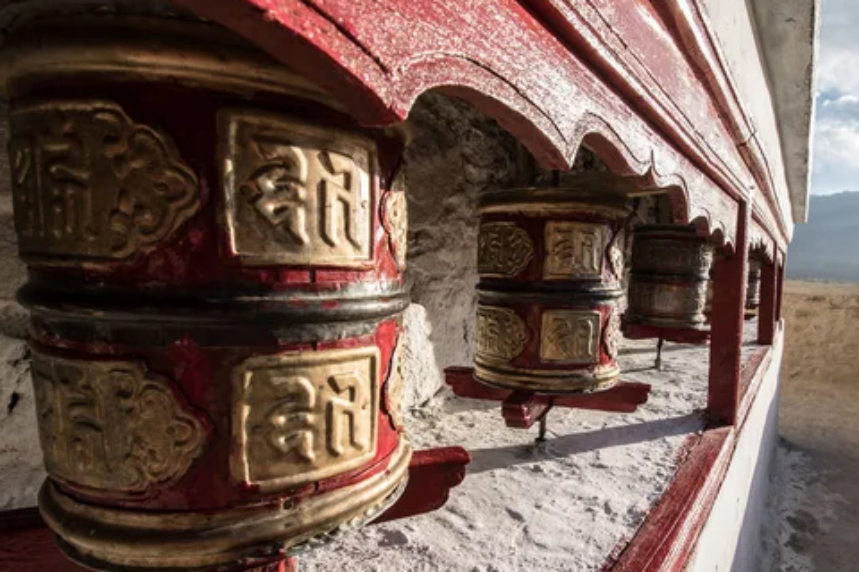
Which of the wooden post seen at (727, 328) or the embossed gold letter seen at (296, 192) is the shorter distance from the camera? the embossed gold letter
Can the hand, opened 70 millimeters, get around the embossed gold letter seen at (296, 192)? nope
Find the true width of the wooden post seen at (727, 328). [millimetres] around 70 millimeters
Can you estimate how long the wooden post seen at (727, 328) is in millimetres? around 516 millimeters
